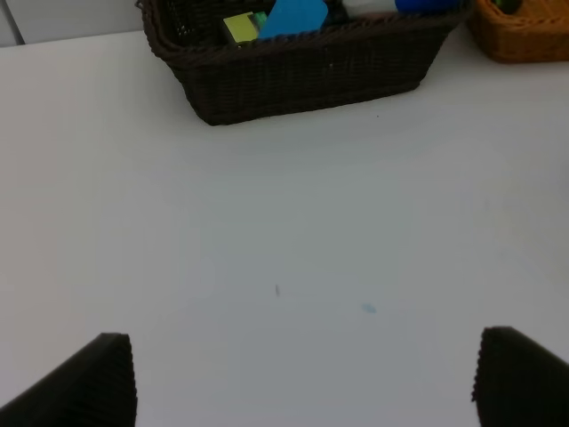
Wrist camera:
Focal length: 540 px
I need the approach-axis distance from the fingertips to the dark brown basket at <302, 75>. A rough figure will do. About 40 cm
